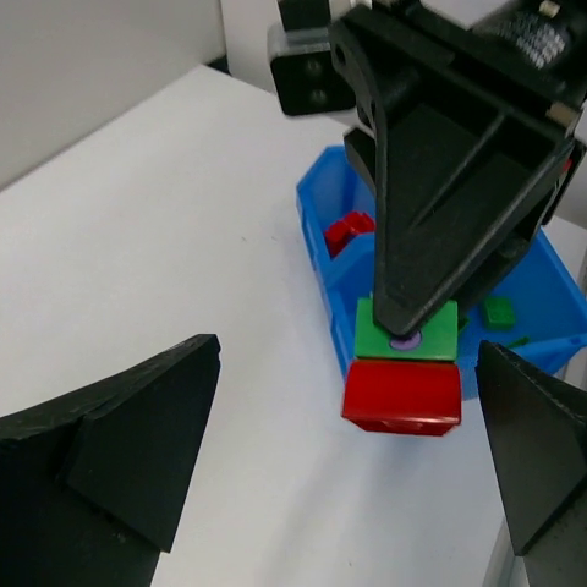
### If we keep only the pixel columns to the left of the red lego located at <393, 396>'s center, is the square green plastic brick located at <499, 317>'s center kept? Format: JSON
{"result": "no"}

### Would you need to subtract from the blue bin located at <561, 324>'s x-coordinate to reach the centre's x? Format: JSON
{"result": "yes"}

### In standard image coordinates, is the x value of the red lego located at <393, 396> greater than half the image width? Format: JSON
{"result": "yes"}

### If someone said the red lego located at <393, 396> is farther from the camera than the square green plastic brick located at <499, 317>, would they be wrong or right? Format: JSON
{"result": "wrong"}

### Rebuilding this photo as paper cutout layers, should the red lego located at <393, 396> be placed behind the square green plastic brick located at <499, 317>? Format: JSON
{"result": "no"}

